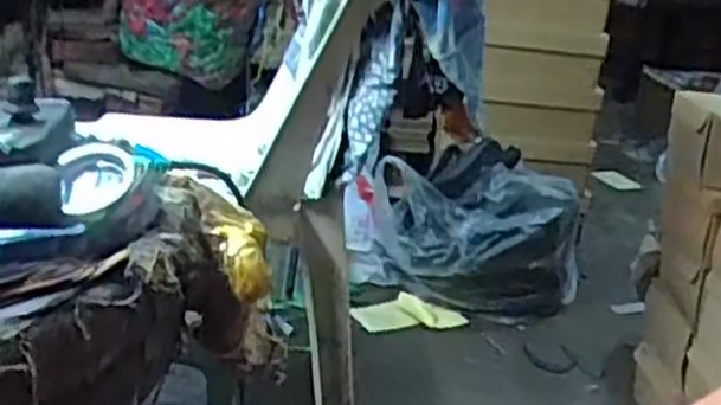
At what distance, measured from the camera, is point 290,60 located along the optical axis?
1.210 meters

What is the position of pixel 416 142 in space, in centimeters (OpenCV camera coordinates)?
(11.8, -12.7, 189.3)

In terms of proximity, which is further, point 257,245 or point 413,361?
point 413,361

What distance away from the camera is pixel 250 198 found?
0.913m

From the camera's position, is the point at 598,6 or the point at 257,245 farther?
the point at 598,6

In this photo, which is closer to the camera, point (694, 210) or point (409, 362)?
point (694, 210)

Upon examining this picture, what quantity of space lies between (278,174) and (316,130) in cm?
7.5

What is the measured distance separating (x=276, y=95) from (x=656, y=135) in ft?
5.977

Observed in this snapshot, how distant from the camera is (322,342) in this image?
1085 millimetres

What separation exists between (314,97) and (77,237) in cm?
56.4

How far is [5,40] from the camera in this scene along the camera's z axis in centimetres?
152.2

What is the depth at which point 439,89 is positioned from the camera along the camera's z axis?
95.6cm

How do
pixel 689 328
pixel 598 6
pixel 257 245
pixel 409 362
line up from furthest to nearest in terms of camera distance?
pixel 598 6
pixel 409 362
pixel 689 328
pixel 257 245

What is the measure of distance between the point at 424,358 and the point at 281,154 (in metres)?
0.618

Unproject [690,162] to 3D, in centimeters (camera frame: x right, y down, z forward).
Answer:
(45.3, -5.4, 122.2)

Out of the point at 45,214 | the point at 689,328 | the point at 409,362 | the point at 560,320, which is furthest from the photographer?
the point at 560,320

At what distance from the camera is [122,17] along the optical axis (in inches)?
67.12

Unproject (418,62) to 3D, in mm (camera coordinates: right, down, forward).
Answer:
(61, -146, 930)

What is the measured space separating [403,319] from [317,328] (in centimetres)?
52.6

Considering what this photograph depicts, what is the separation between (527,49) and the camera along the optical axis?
1.782m

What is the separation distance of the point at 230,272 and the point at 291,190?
47.4 cm

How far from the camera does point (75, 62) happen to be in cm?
173.0

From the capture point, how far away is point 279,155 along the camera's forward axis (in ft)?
3.047
